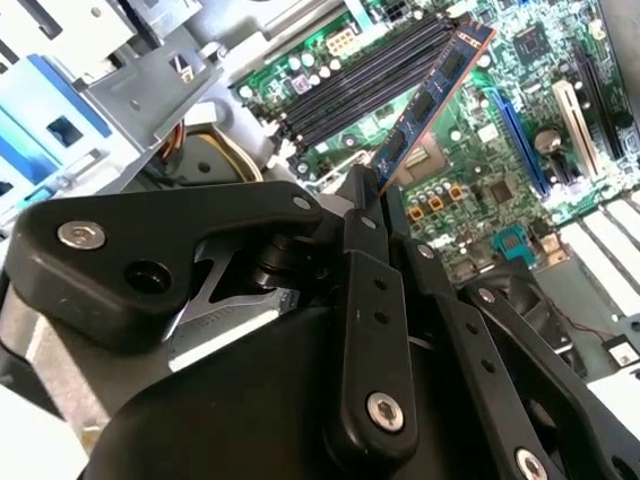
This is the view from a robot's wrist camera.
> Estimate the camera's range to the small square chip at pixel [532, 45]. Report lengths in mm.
I'd estimate 314 mm.
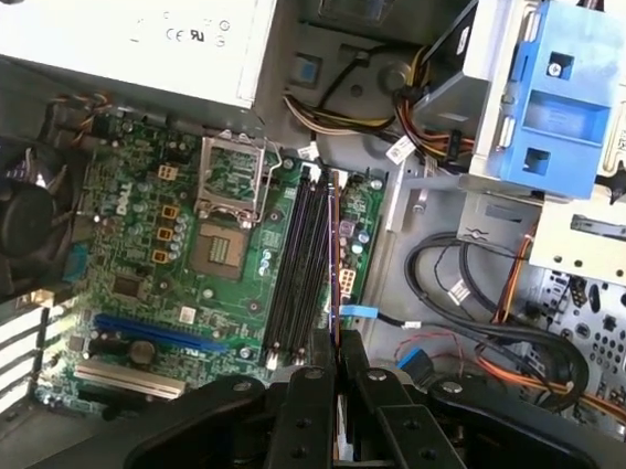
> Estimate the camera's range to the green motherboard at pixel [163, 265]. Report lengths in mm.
I'd estimate 354 mm.
